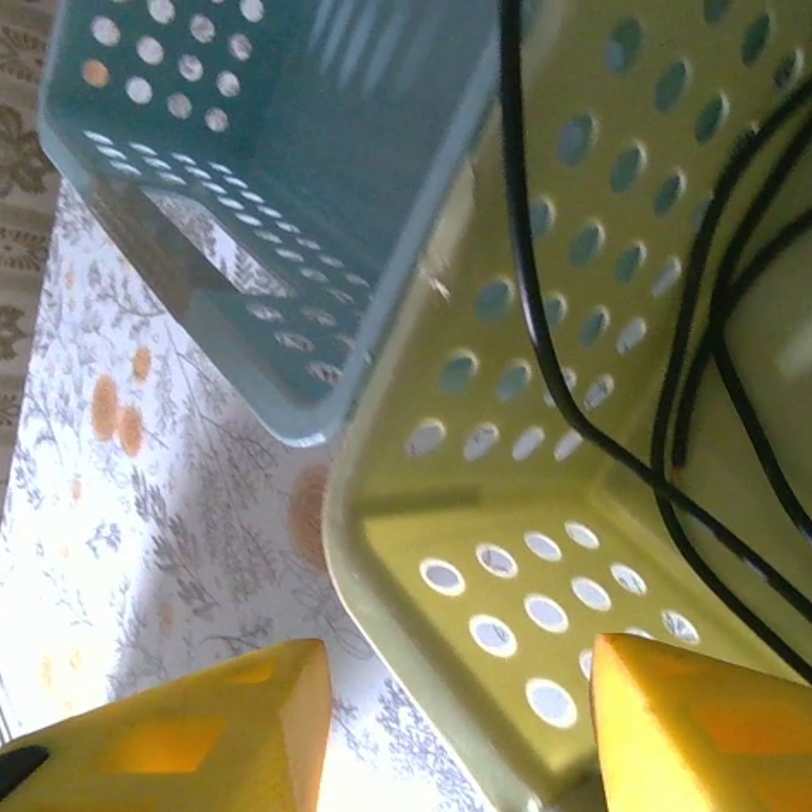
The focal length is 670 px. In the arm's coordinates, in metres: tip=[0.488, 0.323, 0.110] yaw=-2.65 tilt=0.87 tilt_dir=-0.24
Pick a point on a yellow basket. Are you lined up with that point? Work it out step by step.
Yellow basket: pixel (494, 542)
Where the gripper would land if lowered straight down: (671, 597)
Offset right in the image ≈ -0.024 m
Offset up in the image ≈ 0.013 m
Image right, in the arm's axes = (cos(yaw), sin(yaw)) = (cos(-2.65), sin(-2.65)) = (-0.882, -0.472)
Image up, in the arm's axes = (-sin(yaw), cos(yaw)) = (0.472, -0.882)
Move = offset right × image right + offset up × image up = -0.024 × (-0.882, -0.472) + 0.013 × (0.472, -0.882) = (0.027, 0.000) m
Target = tip + move = (0.488, 0.323) + (0.027, 0.000) = (0.515, 0.323) m
Length of the move = √(0.027² + 0.000²) = 0.027 m
Lined up (within 0.02 m)? 0.027 ≥ 0.02, so no
